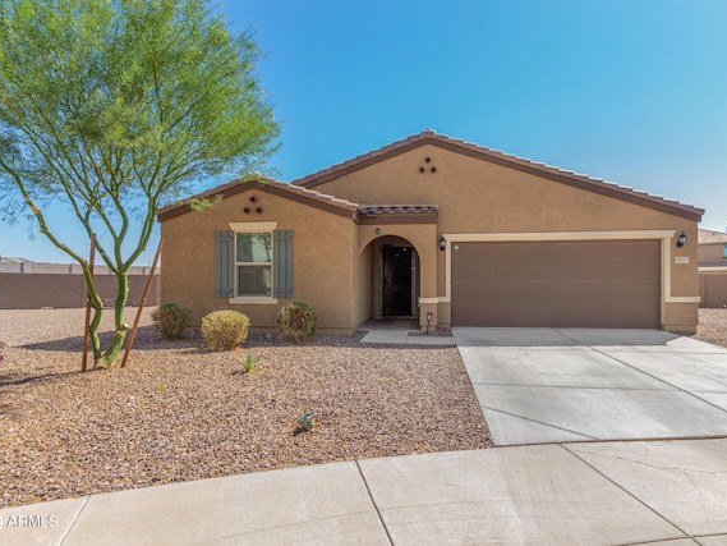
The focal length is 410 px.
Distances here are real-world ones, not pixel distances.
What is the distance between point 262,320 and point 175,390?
15.7 ft

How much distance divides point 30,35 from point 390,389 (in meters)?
6.63

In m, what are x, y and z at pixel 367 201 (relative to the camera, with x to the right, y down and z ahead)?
(0.13, -2.16, 12.38)

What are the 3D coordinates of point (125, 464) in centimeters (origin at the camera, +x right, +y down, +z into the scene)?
(-213, 172, 376)

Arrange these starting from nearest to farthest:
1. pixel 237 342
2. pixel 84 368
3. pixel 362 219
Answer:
1. pixel 84 368
2. pixel 237 342
3. pixel 362 219

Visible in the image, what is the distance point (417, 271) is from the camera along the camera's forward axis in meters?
13.7

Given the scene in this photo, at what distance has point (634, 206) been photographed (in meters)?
10.9

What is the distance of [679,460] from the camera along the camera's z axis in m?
3.67

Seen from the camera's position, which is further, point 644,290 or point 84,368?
point 644,290

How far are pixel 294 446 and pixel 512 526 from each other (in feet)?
7.06

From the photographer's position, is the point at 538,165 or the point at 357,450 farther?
the point at 538,165

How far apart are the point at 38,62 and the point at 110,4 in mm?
1297

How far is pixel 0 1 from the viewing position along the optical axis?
17.5 feet

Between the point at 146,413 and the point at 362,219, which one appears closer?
the point at 146,413

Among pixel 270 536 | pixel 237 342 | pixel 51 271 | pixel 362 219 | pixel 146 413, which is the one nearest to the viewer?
pixel 270 536

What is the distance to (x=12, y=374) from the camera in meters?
6.77

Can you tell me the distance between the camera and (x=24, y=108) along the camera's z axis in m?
5.64

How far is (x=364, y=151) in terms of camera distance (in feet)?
41.0

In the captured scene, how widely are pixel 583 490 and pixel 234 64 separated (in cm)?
740

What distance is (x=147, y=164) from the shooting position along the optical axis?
669 centimetres

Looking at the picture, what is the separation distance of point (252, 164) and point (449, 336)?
238 inches

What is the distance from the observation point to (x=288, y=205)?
1045 cm

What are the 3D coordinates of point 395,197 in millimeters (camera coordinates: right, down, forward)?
(967, -2256, 12255)
